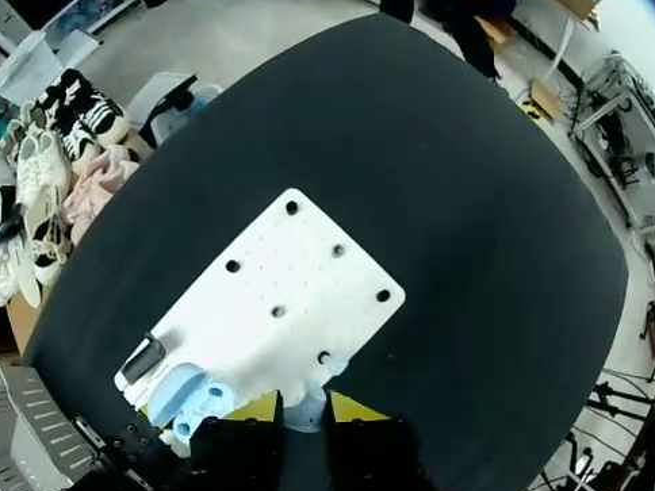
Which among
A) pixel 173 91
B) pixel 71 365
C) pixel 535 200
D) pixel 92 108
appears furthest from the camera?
pixel 173 91

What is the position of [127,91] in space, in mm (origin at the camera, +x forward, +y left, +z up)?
(1255, 1178, 1017)

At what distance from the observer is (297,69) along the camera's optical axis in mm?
337

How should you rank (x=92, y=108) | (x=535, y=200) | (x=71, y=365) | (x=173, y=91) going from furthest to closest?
(x=173, y=91)
(x=92, y=108)
(x=535, y=200)
(x=71, y=365)

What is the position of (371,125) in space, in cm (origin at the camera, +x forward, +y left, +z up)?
(31.9, -5.4, 14.5)

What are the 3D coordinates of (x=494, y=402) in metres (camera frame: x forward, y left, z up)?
(0.257, -0.203, -0.174)

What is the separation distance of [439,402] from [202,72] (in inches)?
68.52

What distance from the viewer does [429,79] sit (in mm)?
348

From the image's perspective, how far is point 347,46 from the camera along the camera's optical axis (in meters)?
0.355

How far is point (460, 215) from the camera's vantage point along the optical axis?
0.300 m

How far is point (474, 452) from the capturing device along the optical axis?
241 millimetres

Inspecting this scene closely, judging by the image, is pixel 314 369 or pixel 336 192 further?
pixel 336 192

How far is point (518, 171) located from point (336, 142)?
0.255m

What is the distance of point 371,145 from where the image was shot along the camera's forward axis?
312mm

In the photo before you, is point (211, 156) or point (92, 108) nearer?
point (211, 156)

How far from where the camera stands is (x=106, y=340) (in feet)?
0.804

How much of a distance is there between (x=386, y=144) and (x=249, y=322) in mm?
245

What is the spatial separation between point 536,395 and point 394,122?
392 mm

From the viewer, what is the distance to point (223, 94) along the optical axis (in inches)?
12.76

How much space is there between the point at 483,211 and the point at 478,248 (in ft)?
0.156

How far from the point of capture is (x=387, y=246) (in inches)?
11.25

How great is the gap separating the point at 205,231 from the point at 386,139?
0.746 ft

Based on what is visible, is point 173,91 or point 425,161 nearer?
point 425,161
